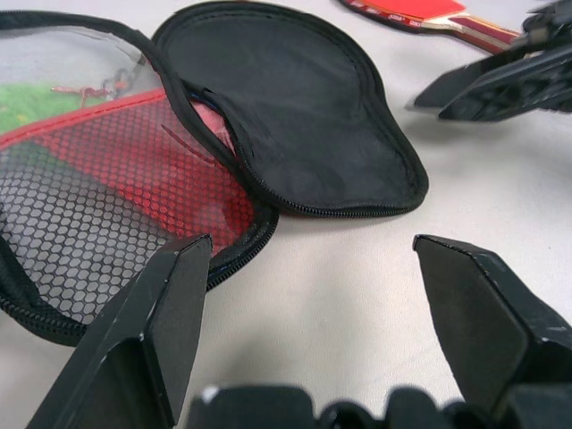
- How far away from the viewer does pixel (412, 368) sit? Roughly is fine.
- The camera is 143 mm from pixel (412, 368).
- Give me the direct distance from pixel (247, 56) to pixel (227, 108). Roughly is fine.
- About 86 mm apart.
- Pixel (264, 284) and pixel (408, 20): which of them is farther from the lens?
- Pixel (408, 20) lies farther out.
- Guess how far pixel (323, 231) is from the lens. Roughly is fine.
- About 183 mm.
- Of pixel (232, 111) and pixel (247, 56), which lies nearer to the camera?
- Pixel (232, 111) is the nearer one.
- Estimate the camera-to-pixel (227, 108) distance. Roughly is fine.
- About 207 mm.
